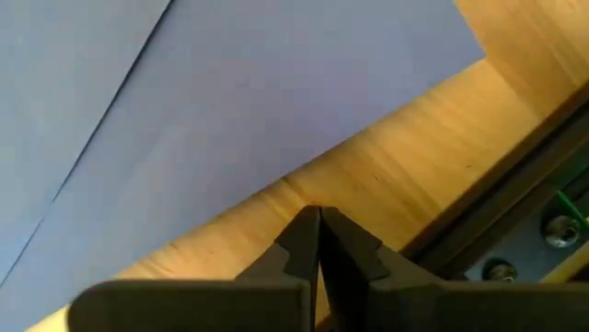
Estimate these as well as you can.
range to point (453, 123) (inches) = 4
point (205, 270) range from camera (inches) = 4
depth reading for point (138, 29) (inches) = 4
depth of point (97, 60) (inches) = 4
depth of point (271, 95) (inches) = 4
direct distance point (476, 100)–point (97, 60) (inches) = 5
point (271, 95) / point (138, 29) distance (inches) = 2
